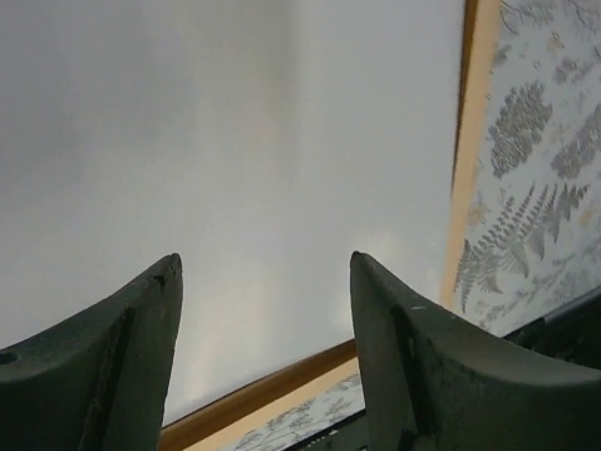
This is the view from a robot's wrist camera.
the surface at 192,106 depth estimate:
7.4 in
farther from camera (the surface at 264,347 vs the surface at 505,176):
the surface at 505,176
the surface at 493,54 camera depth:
10.5 in
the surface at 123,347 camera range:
3.5 in
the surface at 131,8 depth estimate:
6.3 in
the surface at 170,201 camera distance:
8.0 in
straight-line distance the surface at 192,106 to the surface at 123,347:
4.8 in
